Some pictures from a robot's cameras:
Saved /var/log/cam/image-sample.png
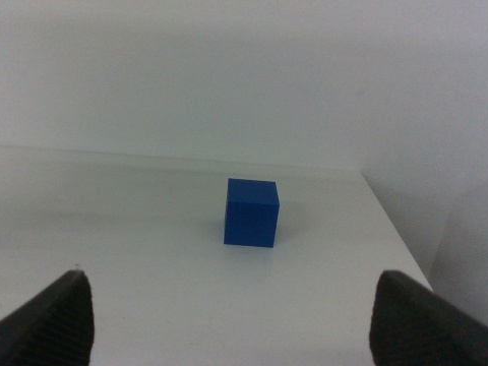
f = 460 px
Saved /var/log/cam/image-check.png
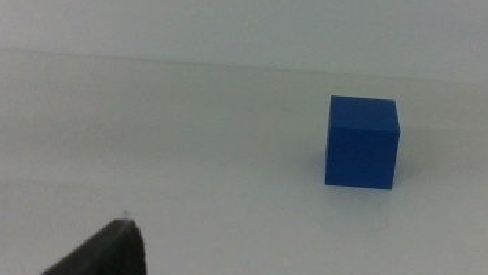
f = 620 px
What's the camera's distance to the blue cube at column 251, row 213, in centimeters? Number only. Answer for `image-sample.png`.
44.2
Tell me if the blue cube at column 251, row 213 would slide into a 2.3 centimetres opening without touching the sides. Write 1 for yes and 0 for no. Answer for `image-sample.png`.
0
